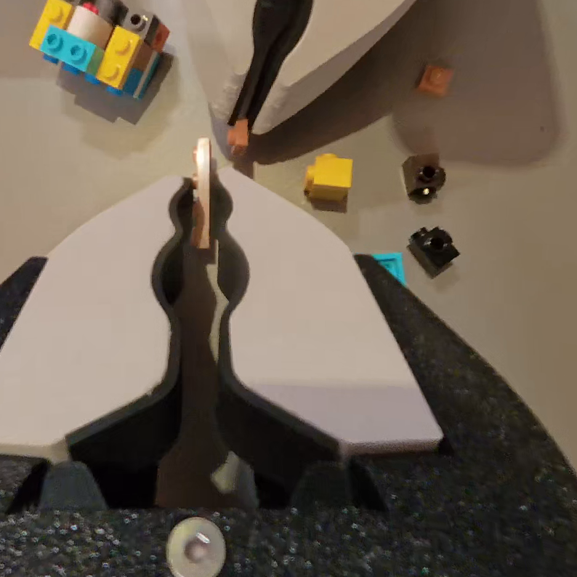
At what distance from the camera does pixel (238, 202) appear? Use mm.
Approximately 109 millimetres.
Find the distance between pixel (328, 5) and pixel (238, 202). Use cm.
About 5.1 centimetres apart.
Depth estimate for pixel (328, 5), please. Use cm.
I'd say 10.9 centimetres.
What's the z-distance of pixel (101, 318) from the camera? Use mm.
Around 79 millimetres.
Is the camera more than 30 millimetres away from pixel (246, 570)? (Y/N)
Y
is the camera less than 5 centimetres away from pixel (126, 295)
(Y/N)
N
